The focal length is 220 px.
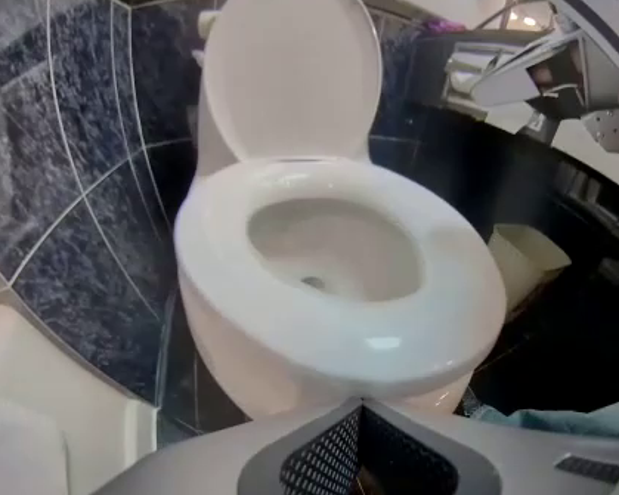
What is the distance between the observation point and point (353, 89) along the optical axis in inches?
17.38

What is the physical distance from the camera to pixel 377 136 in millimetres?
749

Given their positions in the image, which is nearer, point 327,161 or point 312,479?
point 312,479

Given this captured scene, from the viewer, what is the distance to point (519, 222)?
1.976 ft

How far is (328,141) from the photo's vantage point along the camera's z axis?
0.477 meters

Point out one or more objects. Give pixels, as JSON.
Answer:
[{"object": "bowl", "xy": [334, 278]}]

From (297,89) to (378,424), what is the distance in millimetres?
536

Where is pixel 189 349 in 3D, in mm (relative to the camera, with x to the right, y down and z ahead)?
(-362, 282, 597)

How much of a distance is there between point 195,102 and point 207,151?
0.242m

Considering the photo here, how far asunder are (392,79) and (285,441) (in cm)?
88.7

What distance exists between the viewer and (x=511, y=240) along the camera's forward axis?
55.7 centimetres

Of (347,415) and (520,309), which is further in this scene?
(520,309)

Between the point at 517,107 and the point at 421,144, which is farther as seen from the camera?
the point at 421,144

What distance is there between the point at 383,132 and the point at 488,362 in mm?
873

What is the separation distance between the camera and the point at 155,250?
666 mm

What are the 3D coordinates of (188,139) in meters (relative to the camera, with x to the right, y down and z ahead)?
(-0.371, -0.329, 0.646)

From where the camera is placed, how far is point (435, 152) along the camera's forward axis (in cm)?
80.0

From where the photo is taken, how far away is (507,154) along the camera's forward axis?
608 millimetres
